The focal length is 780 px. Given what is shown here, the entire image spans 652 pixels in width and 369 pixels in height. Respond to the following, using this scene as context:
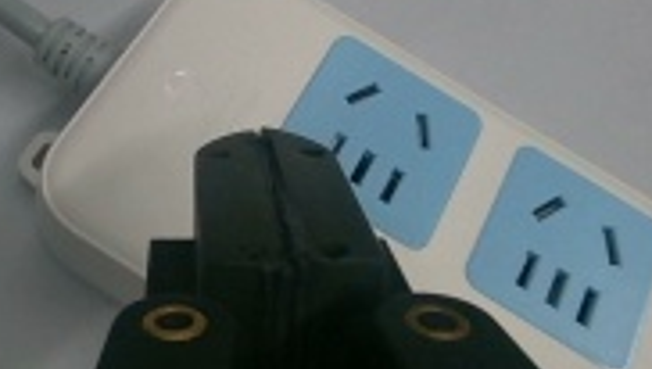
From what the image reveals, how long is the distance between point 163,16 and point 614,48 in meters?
0.130

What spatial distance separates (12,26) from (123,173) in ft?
0.157

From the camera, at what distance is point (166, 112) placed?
0.143 meters

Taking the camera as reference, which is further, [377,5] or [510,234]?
[377,5]

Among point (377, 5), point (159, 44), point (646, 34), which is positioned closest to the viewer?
point (159, 44)

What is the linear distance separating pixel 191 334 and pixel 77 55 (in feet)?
0.326

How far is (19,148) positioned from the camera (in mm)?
160

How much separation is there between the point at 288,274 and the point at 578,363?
8.9cm

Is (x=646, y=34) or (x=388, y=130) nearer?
(x=388, y=130)

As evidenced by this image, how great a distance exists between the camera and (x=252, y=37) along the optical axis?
0.155 m

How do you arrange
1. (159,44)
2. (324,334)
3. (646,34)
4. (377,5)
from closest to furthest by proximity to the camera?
(324,334)
(159,44)
(377,5)
(646,34)

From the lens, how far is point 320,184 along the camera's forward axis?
0.315 feet

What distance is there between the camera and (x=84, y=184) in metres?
0.133

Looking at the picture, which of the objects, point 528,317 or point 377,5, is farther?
point 377,5

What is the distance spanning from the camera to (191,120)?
0.144m

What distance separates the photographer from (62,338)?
15.0cm

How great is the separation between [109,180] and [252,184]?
0.162 ft

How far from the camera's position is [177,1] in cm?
15.3

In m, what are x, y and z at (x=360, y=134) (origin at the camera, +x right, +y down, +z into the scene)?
(0.006, -0.010, 0.154)

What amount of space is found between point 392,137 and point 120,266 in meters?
0.059

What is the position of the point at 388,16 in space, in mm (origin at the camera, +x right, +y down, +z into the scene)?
(15, -44, 205)

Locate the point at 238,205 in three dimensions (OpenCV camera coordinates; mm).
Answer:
(-10, 2, 90)

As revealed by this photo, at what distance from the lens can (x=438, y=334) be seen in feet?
0.245
